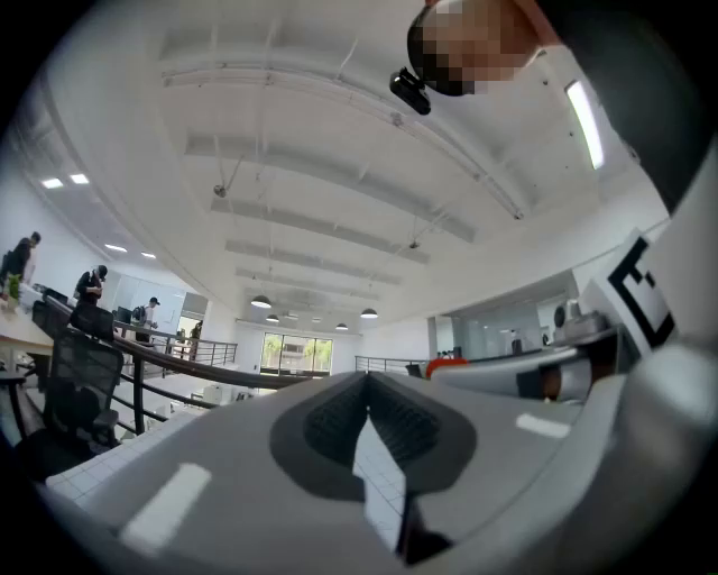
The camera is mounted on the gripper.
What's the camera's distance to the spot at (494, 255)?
It's 126.8 in away.
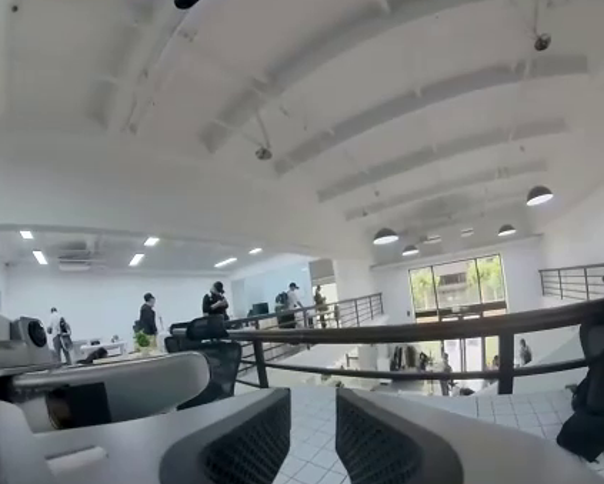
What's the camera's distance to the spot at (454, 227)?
It's 206.9 in away.
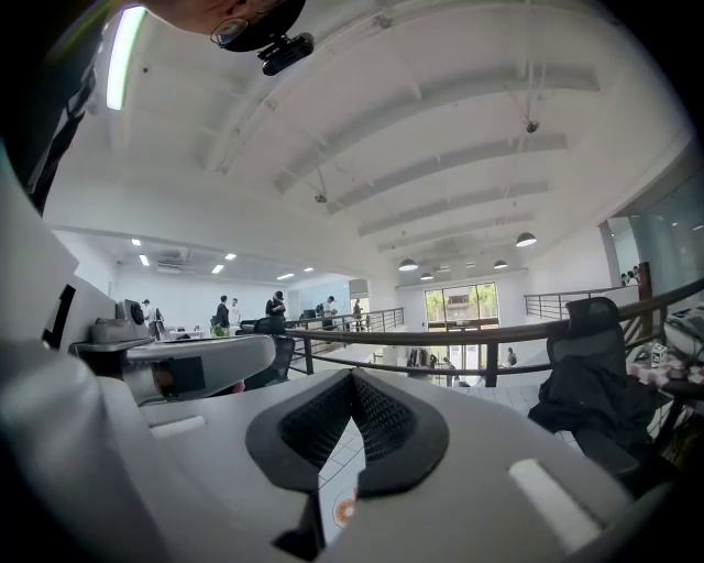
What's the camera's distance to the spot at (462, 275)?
It's 213.4 in away.
